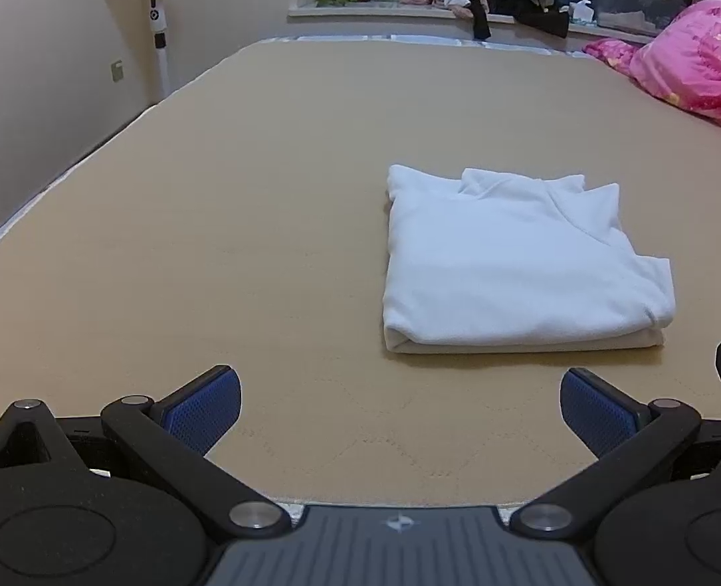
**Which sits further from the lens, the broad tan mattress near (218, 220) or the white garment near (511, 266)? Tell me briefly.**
The broad tan mattress, it's more distant.

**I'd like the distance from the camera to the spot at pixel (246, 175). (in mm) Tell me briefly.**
Around 682 mm.

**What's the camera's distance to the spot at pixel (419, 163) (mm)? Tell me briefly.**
Estimated at 709 mm.

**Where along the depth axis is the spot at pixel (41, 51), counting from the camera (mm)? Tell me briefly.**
Roughly 1493 mm from the viewpoint.

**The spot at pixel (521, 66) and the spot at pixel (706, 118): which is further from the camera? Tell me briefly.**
The spot at pixel (521, 66) sits farther back.

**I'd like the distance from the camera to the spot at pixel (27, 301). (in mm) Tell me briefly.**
Approximately 456 mm.

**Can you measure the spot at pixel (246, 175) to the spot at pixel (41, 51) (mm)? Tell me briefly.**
~1569 mm

